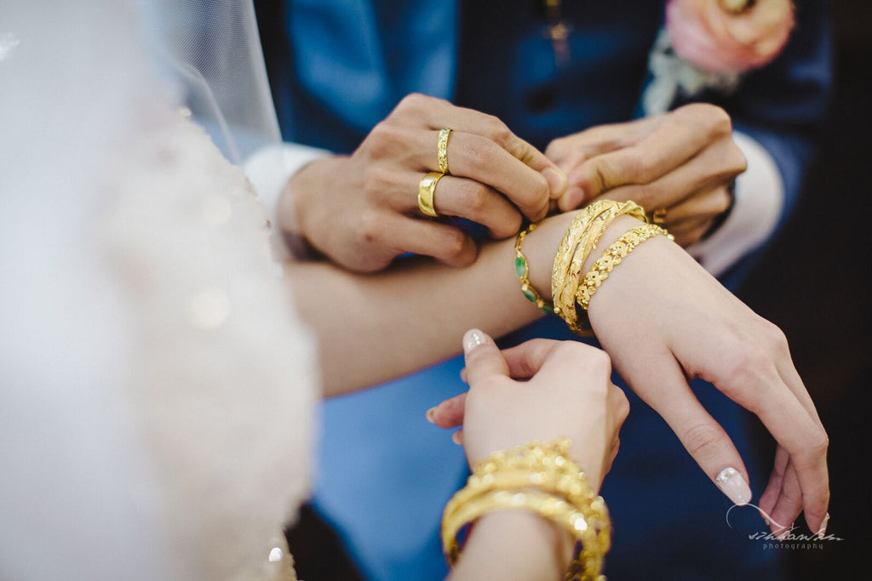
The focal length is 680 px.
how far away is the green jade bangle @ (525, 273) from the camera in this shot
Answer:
Approximately 31.3 centimeters
